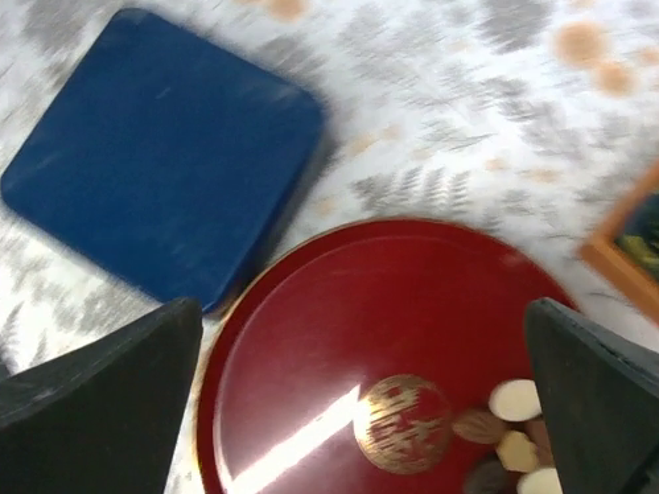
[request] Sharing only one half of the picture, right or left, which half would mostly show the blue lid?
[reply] left
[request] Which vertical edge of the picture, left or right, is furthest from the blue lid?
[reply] right
